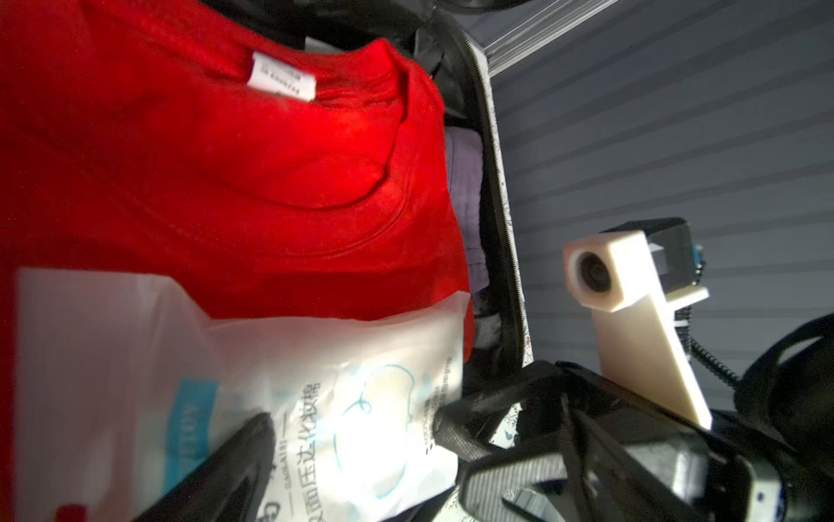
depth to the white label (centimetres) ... 13
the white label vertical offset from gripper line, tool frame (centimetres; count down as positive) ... -10
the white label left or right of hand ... left
